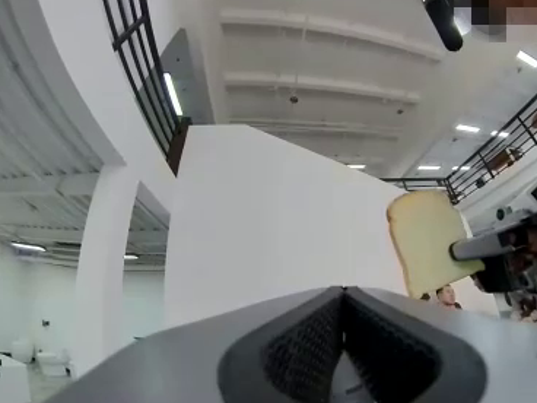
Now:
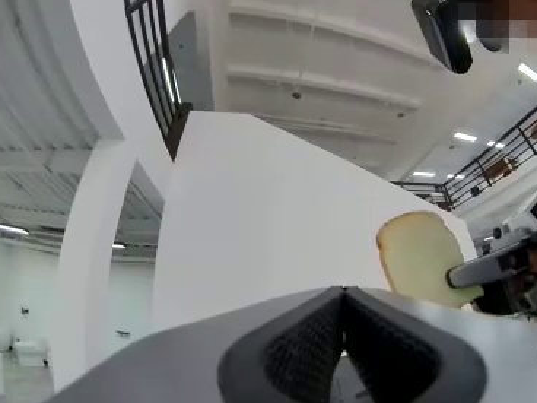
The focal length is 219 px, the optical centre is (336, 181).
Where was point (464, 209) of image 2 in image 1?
[469, 202]
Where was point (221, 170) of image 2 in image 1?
[220, 181]
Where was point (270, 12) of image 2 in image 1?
[261, 20]
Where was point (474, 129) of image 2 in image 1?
[476, 119]
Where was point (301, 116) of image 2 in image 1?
[300, 118]
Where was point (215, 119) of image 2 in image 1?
[213, 132]
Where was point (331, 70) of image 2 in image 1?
[327, 72]
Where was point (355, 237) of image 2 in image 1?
[352, 239]
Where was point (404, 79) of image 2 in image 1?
[401, 75]
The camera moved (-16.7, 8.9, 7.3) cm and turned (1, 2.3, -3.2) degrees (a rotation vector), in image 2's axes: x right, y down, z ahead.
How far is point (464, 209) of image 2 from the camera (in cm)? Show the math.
In image 1: (469, 202)
Lens distortion: too large to triangulate
Estimated depth ≈ 539.6 cm
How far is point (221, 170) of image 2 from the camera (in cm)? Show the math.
In image 1: (220, 181)
Lens distortion: too large to triangulate
Estimated depth ≈ 224.7 cm
